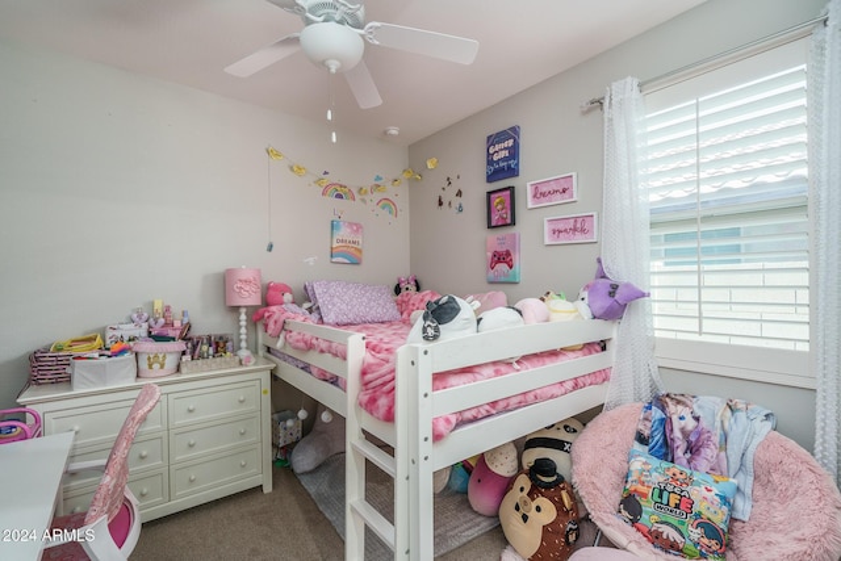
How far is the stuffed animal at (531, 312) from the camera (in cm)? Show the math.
Edge pixels: (514, 307), (548, 308)
Physical size: about 15.4 cm
Size in the image = sqrt((548 - 514)^2 + (308 - 307)^2) = 34 px
Focal length: about 370 px
Distance from the camera = focal length * physical size / size in the image = 370 * 15.4 / 34 = 167.6 cm
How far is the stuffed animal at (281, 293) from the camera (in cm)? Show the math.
Edge pixels: (265, 295), (293, 294)
Physical size: about 19.3 cm
Size in the image = sqrt((293 - 265)^2 + (295 - 294)^2) = 28 px
Distance from the camera = focal length * physical size / size in the image = 370 * 19.3 / 28 = 255.0 cm
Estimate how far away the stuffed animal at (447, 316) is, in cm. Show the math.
Edge pixels: (408, 334), (477, 325)
Physical size: about 25.8 cm
Size in the image = sqrt((477 - 408)^2 + (334 - 325)^2) = 70 px
Distance from the camera = focal length * physical size / size in the image = 370 * 25.8 / 70 = 136.4 cm
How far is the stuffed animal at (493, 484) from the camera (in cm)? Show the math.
Edge pixels: (513, 442), (478, 514)
Physical size: about 41.3 cm
Size in the image = sqrt((513 - 478)^2 + (514 - 442)^2) = 80 px
Distance from the camera = focal length * physical size / size in the image = 370 * 41.3 / 80 = 191.0 cm
